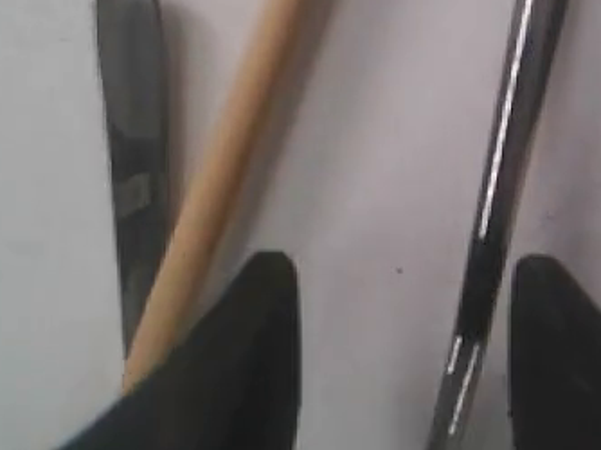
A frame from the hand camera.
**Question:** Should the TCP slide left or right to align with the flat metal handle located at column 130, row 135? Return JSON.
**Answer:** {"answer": "left"}

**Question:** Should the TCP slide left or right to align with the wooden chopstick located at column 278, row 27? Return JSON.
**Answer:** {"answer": "left"}

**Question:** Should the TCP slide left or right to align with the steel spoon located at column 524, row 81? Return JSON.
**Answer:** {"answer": "right"}

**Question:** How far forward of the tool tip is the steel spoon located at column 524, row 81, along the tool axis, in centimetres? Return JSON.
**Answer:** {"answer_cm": 3.1}

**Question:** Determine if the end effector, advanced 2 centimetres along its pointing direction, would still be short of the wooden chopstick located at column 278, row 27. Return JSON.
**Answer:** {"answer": true}

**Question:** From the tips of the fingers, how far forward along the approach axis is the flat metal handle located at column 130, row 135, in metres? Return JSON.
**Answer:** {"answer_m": 0.031}

